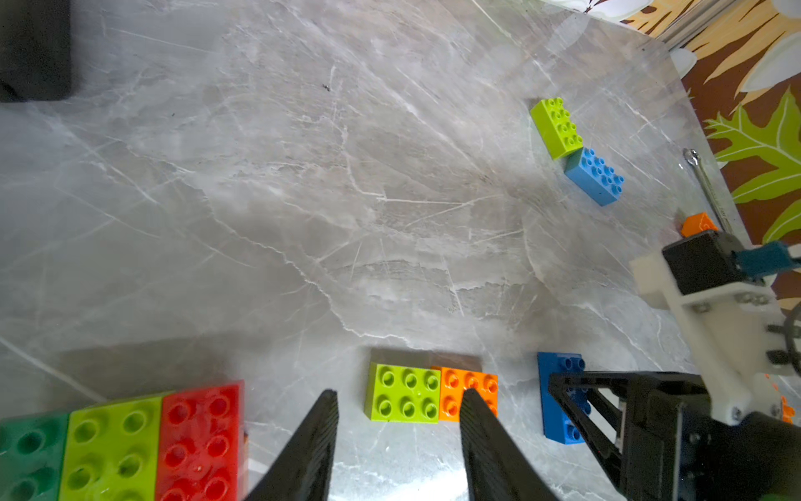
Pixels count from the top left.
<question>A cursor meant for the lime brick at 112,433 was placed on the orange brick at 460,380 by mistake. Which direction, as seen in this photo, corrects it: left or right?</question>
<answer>left</answer>
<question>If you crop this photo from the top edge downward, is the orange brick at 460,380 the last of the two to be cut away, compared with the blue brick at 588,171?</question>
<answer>yes</answer>
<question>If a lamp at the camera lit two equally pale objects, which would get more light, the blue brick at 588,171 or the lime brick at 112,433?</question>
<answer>the lime brick</answer>
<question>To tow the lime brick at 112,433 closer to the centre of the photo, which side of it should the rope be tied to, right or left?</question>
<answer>right</answer>
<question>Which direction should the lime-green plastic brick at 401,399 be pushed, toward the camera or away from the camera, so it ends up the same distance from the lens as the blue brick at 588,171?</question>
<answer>away from the camera</answer>
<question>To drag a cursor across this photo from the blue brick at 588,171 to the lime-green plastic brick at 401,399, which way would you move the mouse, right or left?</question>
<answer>left</answer>
